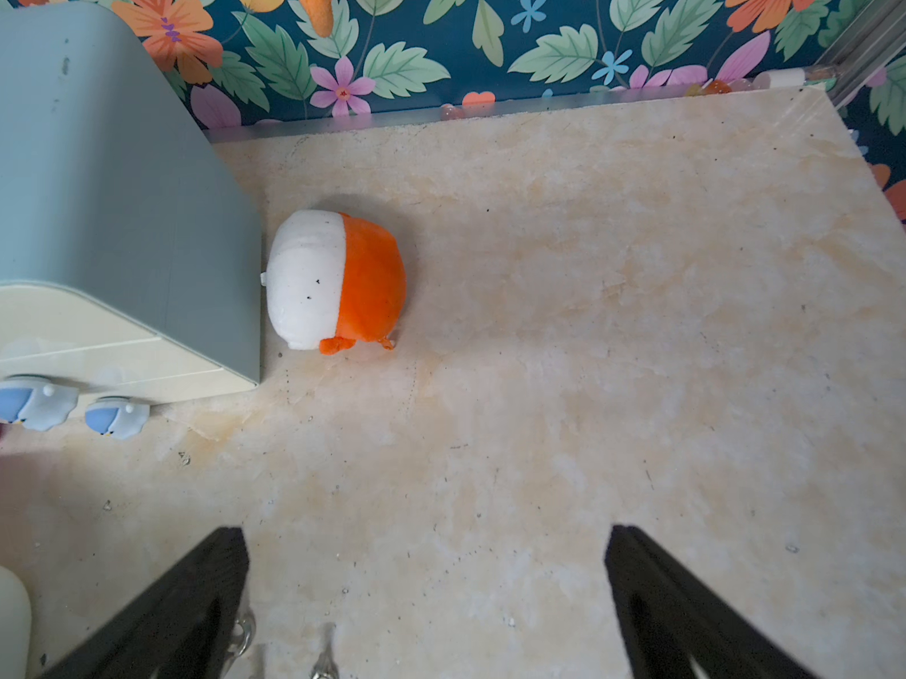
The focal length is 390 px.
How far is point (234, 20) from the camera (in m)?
0.30
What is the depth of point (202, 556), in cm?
9.1
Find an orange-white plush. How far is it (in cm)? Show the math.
Location: (335, 276)
Endpoints: (265, 272), (404, 295)
Size in the image = sqrt((404 - 265)^2 + (295 - 272)^2) = 141 px
True size ≈ 9.2 cm
Depth = focal length * true size / size in the image = 390 * 9.2 / 141 = 25.4 cm
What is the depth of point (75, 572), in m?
0.25
